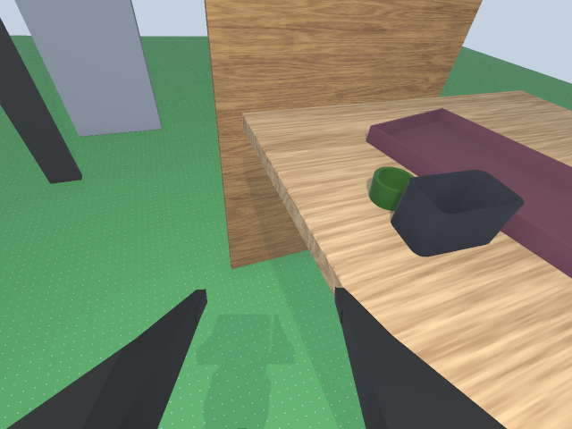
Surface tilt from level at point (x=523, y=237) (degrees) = 90
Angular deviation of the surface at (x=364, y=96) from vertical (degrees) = 0
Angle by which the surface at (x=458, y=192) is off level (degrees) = 90
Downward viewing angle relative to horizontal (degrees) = 43
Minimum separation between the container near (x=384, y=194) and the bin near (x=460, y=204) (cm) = 0.6
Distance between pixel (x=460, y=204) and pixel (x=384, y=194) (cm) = 9.4
